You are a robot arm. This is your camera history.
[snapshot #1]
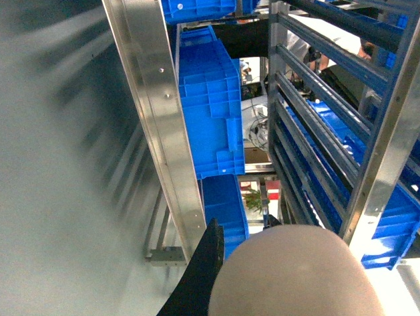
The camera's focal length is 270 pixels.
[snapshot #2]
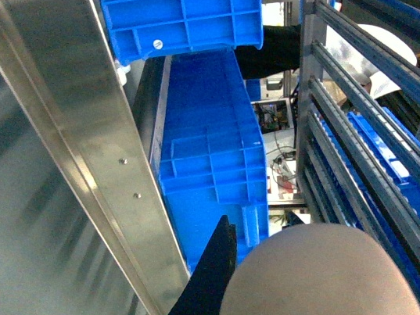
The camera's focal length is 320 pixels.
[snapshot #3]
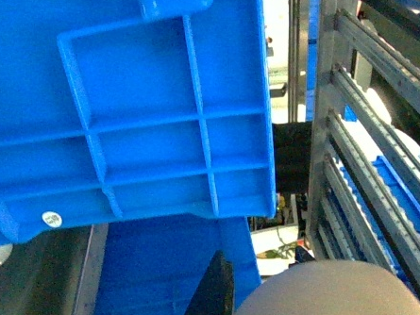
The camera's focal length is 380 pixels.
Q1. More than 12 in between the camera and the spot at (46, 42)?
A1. No

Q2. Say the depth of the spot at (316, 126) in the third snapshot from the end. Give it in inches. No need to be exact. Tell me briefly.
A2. I'd estimate 44 in.

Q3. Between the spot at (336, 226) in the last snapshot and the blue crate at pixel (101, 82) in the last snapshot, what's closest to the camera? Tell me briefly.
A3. The blue crate at pixel (101, 82) in the last snapshot sits closer.

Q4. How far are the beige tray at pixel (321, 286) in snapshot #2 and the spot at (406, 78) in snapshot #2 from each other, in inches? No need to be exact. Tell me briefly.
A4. It comes to 28 in.

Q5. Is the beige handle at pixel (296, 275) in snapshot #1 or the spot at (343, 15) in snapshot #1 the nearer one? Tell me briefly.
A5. Should be the beige handle at pixel (296, 275) in snapshot #1.

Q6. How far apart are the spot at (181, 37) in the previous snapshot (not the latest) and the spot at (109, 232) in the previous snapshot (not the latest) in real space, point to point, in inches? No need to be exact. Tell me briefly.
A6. Roughly 10 in.

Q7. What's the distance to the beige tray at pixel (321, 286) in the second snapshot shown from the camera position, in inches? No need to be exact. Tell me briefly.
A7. Close to 3 in.

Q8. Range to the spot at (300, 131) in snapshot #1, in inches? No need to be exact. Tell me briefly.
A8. It's 53 in away.

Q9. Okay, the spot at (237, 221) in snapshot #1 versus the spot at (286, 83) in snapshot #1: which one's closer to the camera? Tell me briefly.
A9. Going with the spot at (237, 221) in snapshot #1.

